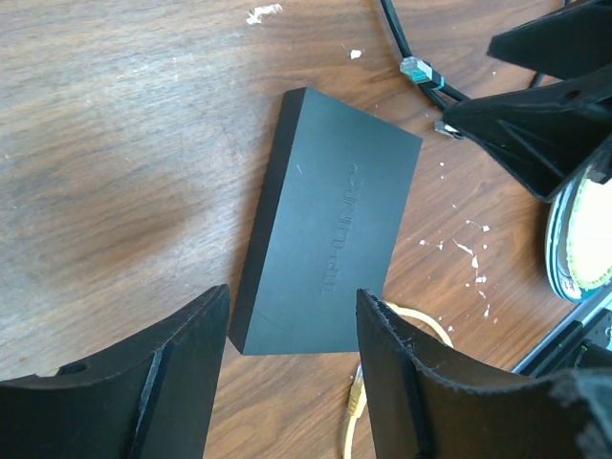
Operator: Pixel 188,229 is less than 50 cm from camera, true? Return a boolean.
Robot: true
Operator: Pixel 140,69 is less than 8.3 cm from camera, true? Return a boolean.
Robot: false
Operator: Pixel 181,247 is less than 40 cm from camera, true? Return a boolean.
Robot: true
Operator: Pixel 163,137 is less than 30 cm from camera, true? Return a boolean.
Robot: true
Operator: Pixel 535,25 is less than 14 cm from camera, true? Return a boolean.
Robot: false
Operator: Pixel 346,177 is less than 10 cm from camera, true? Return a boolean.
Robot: false
